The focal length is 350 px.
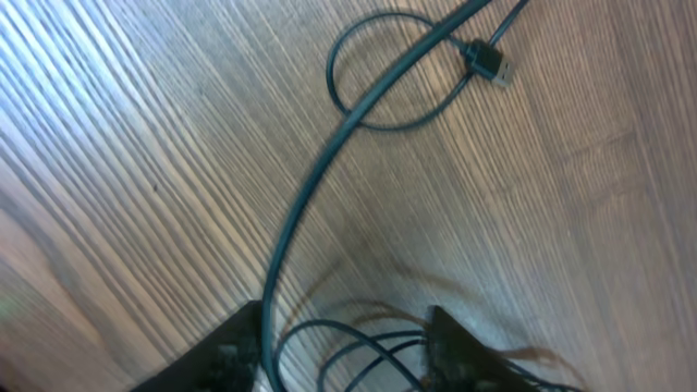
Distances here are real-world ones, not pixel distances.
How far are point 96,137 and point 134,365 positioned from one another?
164 millimetres

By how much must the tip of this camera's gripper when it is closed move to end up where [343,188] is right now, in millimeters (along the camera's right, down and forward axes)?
(-2, -39, 114)

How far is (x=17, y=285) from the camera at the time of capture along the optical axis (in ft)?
0.73

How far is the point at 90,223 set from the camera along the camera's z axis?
21.0 cm

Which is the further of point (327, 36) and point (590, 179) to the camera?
point (590, 179)

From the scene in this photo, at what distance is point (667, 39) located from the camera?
189 mm

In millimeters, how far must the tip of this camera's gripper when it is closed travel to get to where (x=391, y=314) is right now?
158

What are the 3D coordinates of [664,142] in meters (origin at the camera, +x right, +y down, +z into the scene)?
(0.189, -0.033, 0.209)

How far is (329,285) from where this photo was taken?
0.23 meters

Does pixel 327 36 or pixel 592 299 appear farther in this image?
pixel 592 299

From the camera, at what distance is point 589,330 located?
0.26 meters

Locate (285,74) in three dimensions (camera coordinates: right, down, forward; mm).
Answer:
(-33, -64, 185)

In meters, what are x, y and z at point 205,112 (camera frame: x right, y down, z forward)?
(-0.078, -0.046, 0.190)

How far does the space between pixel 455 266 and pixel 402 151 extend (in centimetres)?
8.6

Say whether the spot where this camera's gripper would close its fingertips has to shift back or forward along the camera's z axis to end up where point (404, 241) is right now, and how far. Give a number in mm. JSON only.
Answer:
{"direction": "forward", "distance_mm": 128}

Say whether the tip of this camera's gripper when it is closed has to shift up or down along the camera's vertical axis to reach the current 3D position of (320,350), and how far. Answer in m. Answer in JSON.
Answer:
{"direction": "down", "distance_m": 0.076}

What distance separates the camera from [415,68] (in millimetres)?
188

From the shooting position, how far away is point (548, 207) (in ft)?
0.72

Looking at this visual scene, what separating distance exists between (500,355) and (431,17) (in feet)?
0.77

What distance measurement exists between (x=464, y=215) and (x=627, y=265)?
0.413 feet

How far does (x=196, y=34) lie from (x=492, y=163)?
0.578ft

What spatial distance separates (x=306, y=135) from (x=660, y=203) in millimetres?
228

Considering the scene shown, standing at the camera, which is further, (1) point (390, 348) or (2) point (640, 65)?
(1) point (390, 348)

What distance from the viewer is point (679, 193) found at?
0.22 m

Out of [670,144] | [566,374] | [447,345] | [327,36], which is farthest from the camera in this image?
[566,374]

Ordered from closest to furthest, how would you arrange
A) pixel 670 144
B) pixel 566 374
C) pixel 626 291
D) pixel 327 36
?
pixel 327 36 < pixel 670 144 < pixel 626 291 < pixel 566 374

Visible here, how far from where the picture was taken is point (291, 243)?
0.22 m
